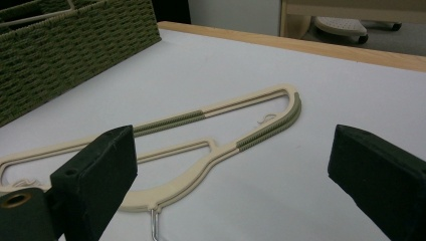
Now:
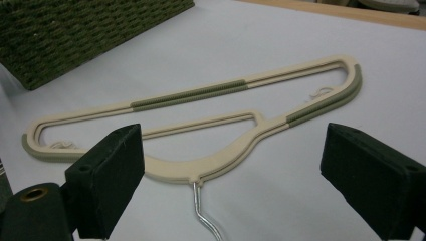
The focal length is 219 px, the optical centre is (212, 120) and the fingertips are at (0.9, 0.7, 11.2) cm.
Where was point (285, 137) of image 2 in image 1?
[236, 161]
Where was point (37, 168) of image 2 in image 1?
out of view
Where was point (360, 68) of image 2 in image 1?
[299, 96]
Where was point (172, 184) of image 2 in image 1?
[132, 212]
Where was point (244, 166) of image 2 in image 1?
[199, 191]
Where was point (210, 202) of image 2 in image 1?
[167, 227]
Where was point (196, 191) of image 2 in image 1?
[154, 218]
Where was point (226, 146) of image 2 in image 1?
[183, 172]
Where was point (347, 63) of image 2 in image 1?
[288, 91]
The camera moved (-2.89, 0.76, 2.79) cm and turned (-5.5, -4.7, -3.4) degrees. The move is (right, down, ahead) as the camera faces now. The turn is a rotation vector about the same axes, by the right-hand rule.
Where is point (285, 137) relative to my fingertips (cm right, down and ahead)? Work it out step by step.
Match in image 1: (236, 161)
Lens distortion: small
Without the rotation = (236, 161) rotated by (5.5, 4.7, 3.4) degrees = (252, 142)
Parallax in x = 252 - 285 = -33 px
Pixels from centre = 252 - 212 = 40 px
Depth = (focal length · move right - pixels from centre · move ahead) / parallax = (219 · (-2.89) - 40 · 2.79) / (-33) = (-632.91 - 111.6) / (-33) = -744.51 / (-33) = 22.6 cm
Right of the camera = (x - centre x) · depth / focal length = (285 - 212) · 22.6 / 219 = 7.5 cm
Down from the camera = (y - centre y) · depth / focal length = (137 - 120) · 22.6 / 219 = 1.8 cm
From the fingertips = (right, down, depth) - fingertips = (7.5, 1.8, 22.6) - (0.9, 0.7, 11.2) = (6.6, 1.1, 11.4) cm
Between the fingers? no
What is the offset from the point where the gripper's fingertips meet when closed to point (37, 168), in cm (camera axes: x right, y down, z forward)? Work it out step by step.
Match in image 1: out of view, so can't triangulate
Depth ≈ 23.7 cm
Right of the camera ≈ -19.1 cm
Down from the camera ≈ 5.3 cm
From the fingertips = (right, down, depth) - fingertips = (-19.1, 5.3, 23.7) - (0.9, 0.7, 11.2) = (-20.0, 4.6, 12.5) cm
Between the fingers? no
